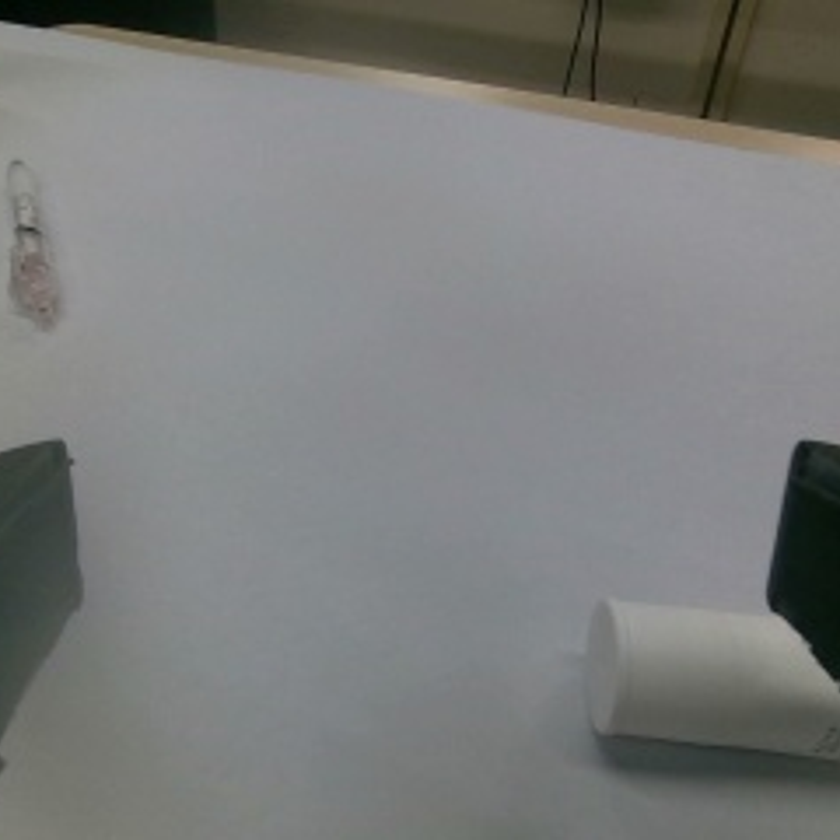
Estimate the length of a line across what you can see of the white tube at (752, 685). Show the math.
Real span ≈ 2.3 cm
Endpoints: (745, 746), (760, 618)
Span in the image = √((760 - 745)² + (746 - 618)²) = 129 px
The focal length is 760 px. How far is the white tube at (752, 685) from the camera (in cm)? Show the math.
Depth = focal length × real span / span in the image = 760 × 2.3 / 129 = 13.6 cm
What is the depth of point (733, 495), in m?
0.195
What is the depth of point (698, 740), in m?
0.137
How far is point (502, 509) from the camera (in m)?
0.193
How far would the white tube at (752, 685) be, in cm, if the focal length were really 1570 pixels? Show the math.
Depth = focal length × real span / span in the image = 1570 × 2.3 / 129 = 28.0 cm
